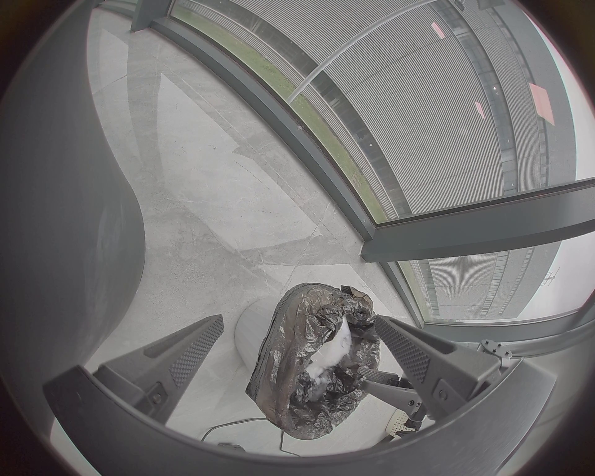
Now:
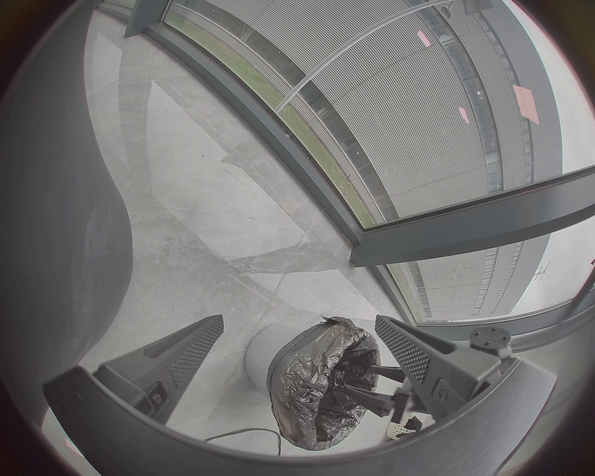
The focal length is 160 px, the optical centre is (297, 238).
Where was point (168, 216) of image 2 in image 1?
[180, 210]
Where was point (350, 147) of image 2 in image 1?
[363, 138]
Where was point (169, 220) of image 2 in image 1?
[181, 214]
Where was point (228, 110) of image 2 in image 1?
[240, 101]
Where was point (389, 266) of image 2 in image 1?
[399, 263]
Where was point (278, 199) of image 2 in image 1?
[291, 192]
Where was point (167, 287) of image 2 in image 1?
[179, 279]
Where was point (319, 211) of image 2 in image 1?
[332, 205]
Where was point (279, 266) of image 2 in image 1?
[290, 259]
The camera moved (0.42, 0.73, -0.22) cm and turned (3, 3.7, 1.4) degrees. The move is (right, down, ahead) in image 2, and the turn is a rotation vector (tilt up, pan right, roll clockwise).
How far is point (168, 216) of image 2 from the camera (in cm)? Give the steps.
In image 1: (180, 210)
Lens distortion: too large to triangulate
Depth by eye ≈ 27.3 cm
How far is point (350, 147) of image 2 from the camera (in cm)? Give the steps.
In image 1: (363, 138)
Lens distortion: too large to triangulate
Depth by eye ≈ 46.5 cm
